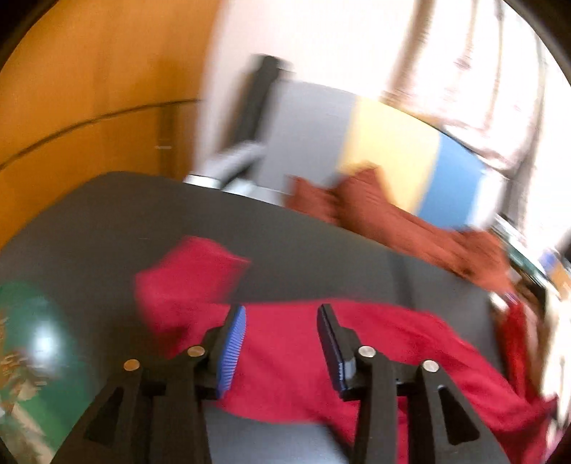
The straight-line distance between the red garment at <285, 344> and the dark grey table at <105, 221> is 41.0 cm.
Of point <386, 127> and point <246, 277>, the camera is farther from point <386, 127>.
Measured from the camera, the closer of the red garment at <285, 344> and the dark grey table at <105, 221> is the red garment.
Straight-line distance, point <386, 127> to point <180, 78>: 100.8 cm.
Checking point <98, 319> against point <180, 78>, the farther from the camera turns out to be point <180, 78>.
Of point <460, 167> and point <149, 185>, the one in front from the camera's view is point <149, 185>.
